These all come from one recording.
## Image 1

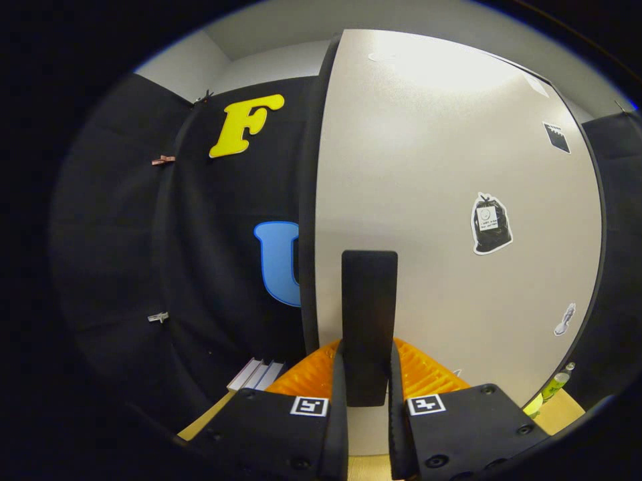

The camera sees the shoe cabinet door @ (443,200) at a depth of 142 millimetres.
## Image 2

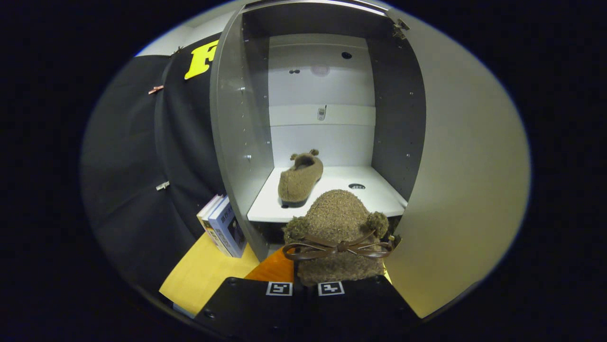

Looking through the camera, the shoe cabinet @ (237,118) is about 231 millimetres away.
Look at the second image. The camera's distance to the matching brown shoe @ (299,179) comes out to 286 millimetres.
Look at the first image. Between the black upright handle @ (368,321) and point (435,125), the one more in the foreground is the black upright handle @ (368,321).
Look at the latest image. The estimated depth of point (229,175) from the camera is 214 millimetres.
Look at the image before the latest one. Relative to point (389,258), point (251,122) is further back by 543 millimetres.
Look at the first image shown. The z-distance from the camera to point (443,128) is 136 millimetres.
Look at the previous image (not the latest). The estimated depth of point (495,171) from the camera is 130 millimetres.
